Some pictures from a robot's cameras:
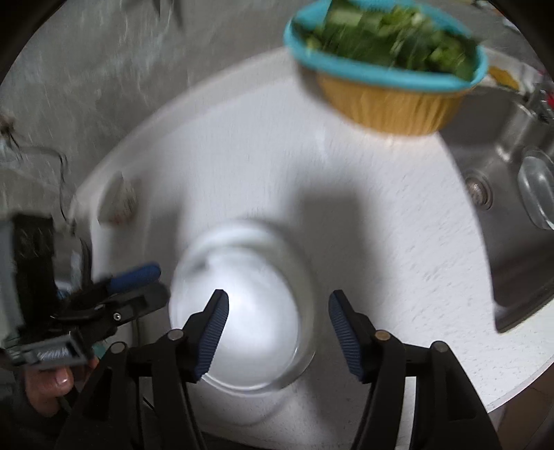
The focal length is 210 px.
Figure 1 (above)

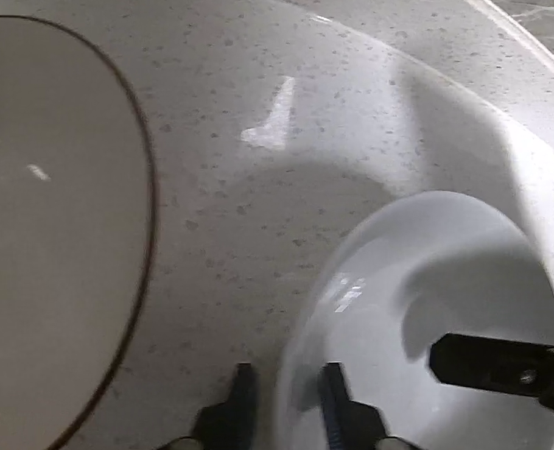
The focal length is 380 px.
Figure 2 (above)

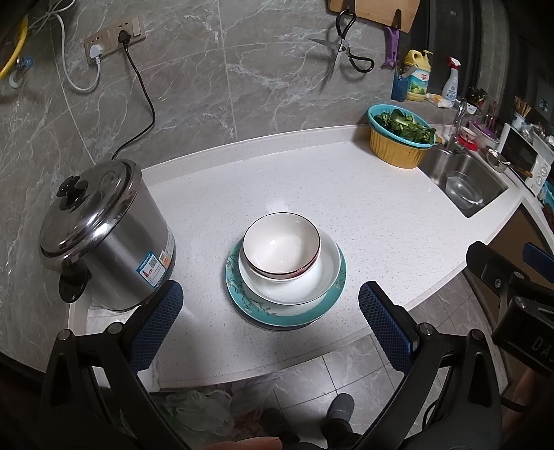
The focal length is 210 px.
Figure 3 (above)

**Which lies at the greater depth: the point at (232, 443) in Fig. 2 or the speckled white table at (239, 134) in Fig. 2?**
The speckled white table at (239, 134) in Fig. 2.

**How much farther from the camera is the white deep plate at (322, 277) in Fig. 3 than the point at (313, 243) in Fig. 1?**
10.4 centimetres.

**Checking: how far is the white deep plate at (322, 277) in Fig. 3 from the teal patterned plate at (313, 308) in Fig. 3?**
5.5 centimetres.

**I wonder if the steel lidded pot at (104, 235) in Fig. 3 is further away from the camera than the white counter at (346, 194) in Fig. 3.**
No.

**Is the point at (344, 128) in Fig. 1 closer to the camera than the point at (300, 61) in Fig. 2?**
No.

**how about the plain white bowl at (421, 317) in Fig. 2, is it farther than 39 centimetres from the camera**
No.

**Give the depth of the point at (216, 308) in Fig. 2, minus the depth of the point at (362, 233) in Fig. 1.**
-8.1 centimetres.

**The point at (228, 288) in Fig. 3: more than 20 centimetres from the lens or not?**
Yes.

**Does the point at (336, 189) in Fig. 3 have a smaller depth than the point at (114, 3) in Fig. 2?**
No.

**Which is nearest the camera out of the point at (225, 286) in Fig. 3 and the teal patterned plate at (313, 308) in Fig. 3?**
The teal patterned plate at (313, 308) in Fig. 3.

